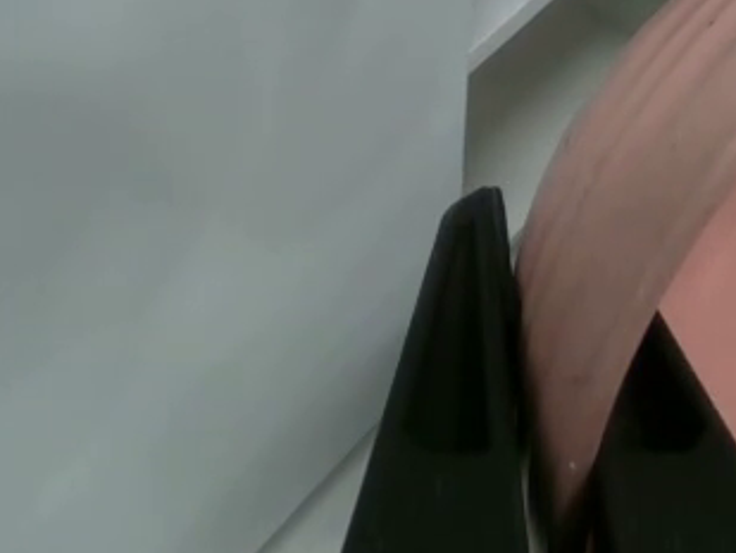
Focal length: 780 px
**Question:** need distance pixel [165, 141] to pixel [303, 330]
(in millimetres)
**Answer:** 161 mm

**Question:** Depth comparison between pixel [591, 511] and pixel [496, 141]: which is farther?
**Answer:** Pixel [496, 141]

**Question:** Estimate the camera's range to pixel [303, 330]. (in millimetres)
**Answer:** 381 mm

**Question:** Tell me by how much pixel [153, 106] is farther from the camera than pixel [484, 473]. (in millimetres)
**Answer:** 151 mm

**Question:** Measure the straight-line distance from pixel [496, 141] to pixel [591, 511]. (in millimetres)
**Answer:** 637 mm

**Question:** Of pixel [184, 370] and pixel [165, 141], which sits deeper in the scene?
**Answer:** Pixel [184, 370]

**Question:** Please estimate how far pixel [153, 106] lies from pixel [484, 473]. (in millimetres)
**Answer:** 179 mm

